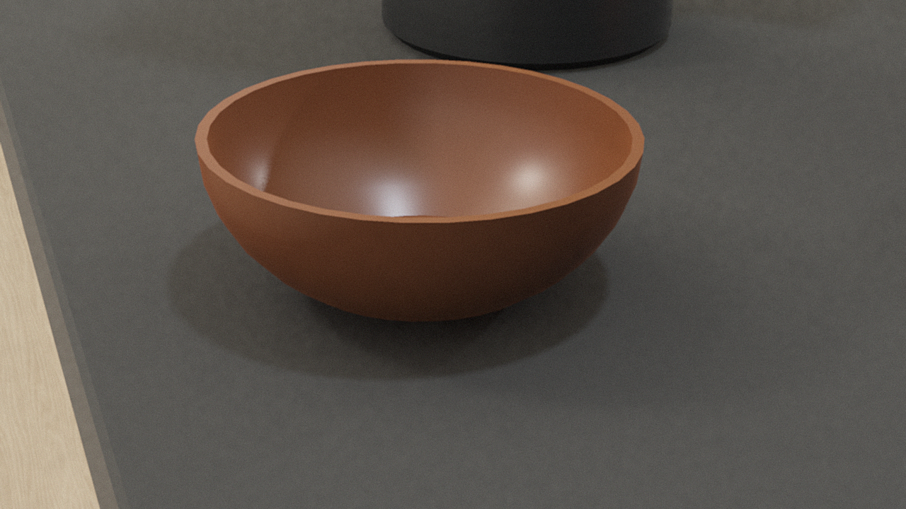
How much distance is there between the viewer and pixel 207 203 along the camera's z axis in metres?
0.50

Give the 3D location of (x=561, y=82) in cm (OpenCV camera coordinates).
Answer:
(3.0, -4.8, 47.3)

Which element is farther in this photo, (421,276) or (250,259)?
(250,259)

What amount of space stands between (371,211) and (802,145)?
0.15 meters

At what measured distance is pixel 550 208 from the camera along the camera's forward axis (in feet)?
1.29

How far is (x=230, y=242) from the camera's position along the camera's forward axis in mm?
474

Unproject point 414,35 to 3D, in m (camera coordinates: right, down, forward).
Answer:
(-0.014, -0.080, 0.620)

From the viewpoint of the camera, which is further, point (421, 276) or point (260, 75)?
point (260, 75)

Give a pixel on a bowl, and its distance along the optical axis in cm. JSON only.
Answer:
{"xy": [419, 170], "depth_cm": 48.7}

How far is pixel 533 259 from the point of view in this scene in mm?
401

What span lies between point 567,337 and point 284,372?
0.235 feet

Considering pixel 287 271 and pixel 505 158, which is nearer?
pixel 287 271

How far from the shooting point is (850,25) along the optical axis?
2.175ft

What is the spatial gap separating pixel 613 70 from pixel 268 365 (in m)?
0.24

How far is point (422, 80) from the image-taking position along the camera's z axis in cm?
48.8

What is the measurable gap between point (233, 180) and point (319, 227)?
29mm

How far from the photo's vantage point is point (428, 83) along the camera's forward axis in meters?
0.49

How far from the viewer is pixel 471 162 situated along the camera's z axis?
1.596ft
